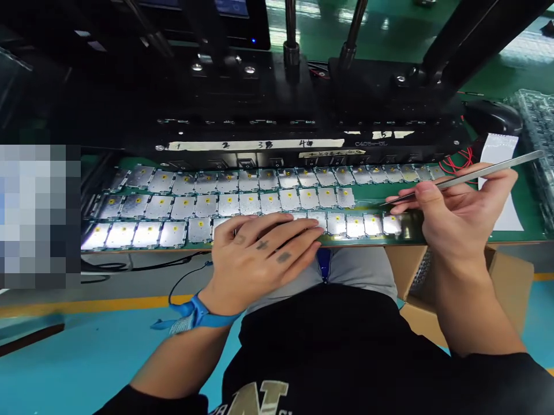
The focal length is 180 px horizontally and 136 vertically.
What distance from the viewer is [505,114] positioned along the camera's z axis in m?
0.190

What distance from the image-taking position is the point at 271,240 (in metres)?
0.169

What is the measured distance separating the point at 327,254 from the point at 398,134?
1.578 feet

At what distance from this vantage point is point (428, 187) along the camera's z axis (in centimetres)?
13.6

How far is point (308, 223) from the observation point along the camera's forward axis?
0.612 feet

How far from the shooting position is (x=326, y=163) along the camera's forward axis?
22.4 cm

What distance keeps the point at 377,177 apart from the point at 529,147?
10.28 inches

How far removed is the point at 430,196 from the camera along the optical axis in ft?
0.447

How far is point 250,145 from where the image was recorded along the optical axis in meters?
0.185

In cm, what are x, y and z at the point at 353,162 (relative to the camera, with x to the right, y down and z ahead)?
(10.1, -8.0, 22.4)

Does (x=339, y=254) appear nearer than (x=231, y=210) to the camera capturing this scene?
No

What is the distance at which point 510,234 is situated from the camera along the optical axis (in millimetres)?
174

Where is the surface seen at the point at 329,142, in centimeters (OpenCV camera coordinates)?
(5.3, -8.9, 17.7)

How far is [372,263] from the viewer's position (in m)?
0.399

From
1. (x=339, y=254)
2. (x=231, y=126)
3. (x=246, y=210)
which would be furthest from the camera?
(x=339, y=254)

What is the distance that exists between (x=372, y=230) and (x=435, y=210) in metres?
0.075

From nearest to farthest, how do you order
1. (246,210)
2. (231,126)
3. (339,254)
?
(231,126), (246,210), (339,254)

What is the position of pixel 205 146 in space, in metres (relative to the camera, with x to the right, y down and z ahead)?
(-0.063, -0.074, 0.187)

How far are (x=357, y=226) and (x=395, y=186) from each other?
91mm

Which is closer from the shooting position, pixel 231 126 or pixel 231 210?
pixel 231 126

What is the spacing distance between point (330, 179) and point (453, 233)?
5.91 inches

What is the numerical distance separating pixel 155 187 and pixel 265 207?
4.75 inches
